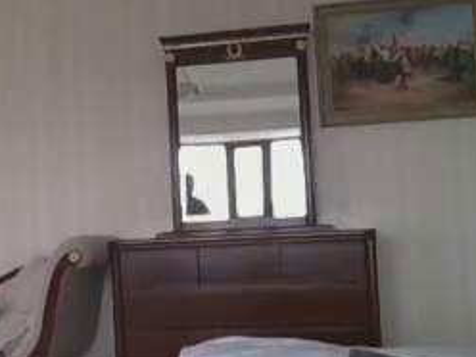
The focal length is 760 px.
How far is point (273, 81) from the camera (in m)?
3.74
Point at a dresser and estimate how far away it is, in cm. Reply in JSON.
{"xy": [302, 283], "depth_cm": 325.5}
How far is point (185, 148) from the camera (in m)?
3.82
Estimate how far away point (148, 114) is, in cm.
390.9
